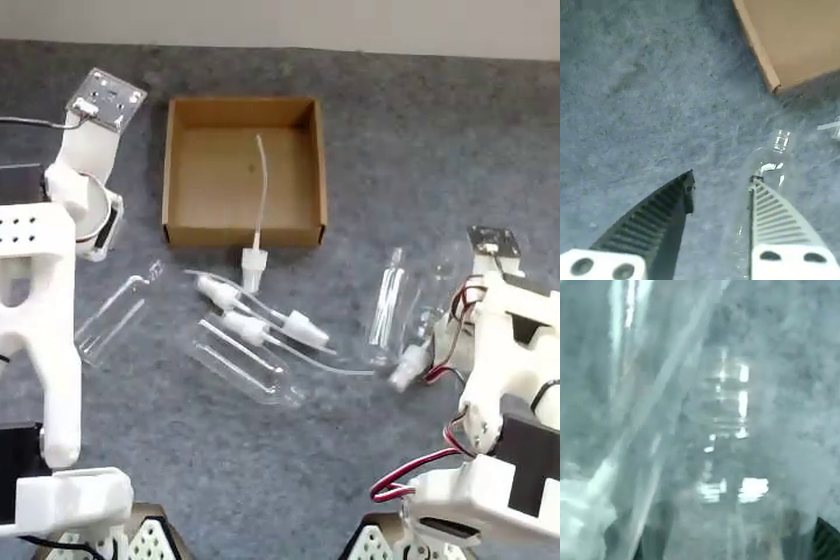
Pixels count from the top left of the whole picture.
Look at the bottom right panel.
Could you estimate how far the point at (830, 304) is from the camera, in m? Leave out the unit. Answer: 0.101
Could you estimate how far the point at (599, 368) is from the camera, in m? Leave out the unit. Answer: 0.115
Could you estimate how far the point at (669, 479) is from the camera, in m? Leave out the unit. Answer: 0.122
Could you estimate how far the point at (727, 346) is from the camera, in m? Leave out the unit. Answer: 0.112
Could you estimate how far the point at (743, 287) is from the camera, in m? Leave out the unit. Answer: 0.100
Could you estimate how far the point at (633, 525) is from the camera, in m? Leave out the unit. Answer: 0.124
